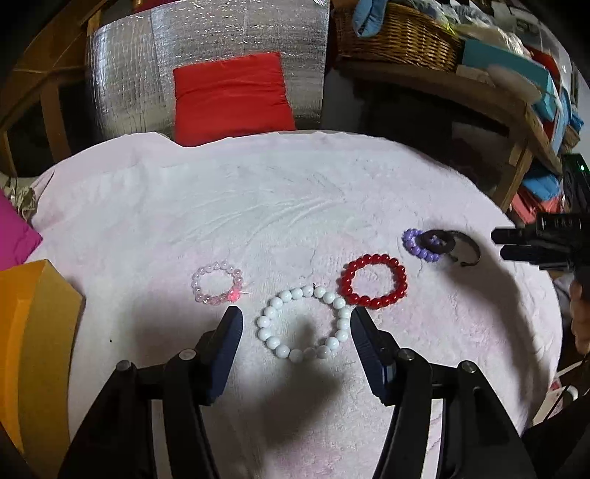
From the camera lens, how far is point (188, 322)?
0.160m

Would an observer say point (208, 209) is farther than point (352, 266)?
Yes

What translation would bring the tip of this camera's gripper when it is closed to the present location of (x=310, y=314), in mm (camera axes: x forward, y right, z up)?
(38, 12, -12)

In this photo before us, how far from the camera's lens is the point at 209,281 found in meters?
0.188

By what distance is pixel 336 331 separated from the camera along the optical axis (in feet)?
0.520

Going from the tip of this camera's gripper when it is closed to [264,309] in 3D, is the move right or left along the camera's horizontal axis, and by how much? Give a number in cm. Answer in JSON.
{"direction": "left", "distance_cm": 2.2}

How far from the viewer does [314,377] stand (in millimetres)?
135

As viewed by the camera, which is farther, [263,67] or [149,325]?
[263,67]

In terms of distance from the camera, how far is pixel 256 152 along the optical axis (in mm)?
413

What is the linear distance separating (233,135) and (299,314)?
2.063 feet

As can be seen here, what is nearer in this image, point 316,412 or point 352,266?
point 316,412

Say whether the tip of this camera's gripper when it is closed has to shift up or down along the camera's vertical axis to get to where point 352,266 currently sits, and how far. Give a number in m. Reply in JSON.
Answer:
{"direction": "up", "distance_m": 0.023}

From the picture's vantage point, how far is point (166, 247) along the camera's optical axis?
216 mm

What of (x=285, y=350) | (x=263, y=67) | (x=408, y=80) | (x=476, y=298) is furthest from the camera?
(x=263, y=67)

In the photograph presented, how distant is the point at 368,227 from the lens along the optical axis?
0.245 metres

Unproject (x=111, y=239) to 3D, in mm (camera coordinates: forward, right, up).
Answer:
(229, -243, 18)

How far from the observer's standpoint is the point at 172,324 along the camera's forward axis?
0.518 feet

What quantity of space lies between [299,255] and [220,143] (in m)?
0.412

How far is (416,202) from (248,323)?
0.288 m

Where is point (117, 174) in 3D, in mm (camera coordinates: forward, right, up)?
(351, -376, 168)

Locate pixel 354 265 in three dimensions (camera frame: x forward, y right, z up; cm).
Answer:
(19.9, 5.4, -1.1)

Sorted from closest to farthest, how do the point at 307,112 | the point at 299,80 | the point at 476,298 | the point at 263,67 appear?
the point at 476,298 → the point at 263,67 → the point at 299,80 → the point at 307,112

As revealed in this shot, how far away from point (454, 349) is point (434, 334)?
2.4cm

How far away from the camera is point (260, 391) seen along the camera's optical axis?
12.7 cm

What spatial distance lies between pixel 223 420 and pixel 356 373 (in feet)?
0.312

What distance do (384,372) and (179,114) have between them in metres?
0.819

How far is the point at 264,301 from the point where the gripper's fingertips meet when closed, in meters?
0.051
